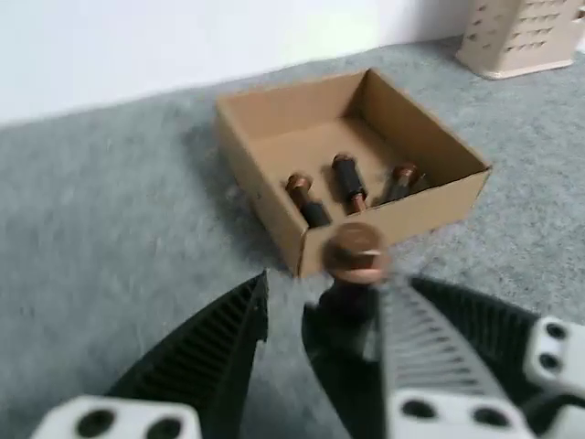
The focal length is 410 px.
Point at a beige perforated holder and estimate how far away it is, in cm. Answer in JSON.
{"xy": [515, 37], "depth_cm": 44.0}
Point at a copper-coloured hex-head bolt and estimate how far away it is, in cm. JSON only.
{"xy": [356, 258], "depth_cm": 12.1}
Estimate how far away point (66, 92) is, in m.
0.381
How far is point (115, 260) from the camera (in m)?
0.273
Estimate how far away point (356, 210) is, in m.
0.316
